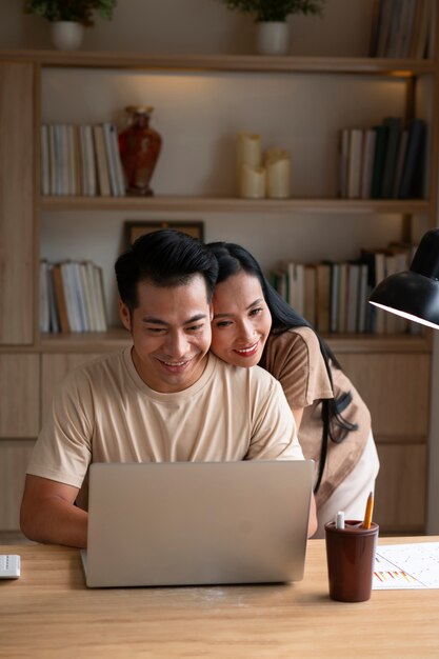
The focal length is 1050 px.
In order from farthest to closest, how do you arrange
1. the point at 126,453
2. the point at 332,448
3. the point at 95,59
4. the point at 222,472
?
1. the point at 95,59
2. the point at 332,448
3. the point at 126,453
4. the point at 222,472

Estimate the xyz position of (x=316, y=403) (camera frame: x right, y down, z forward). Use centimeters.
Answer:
(25, 19, 271)

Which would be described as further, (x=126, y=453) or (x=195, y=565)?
(x=126, y=453)

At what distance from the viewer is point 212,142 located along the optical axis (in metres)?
4.52

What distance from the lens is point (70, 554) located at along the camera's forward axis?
197 centimetres

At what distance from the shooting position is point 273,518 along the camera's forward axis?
1.78 metres

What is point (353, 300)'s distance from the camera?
4438 mm

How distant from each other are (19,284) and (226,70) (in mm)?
1212

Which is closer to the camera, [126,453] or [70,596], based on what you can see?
[70,596]

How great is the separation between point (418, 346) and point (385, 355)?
5.4 inches

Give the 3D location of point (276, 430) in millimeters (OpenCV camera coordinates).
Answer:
(119, 211, 2199)

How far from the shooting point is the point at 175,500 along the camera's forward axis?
1.74 m

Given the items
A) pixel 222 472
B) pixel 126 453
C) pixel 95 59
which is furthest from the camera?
pixel 95 59

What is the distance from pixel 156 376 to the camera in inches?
85.0

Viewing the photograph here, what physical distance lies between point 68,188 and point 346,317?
1279 mm

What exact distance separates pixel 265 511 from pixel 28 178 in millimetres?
2651

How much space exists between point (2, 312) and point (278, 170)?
1262mm

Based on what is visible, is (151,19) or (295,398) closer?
(295,398)

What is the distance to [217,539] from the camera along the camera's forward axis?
1771 mm

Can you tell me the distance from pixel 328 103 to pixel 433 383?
129cm

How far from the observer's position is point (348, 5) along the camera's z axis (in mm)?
4480

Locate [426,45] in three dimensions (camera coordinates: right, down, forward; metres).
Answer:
(0.84, -1.16, 4.27)

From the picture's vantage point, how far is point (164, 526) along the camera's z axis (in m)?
1.75
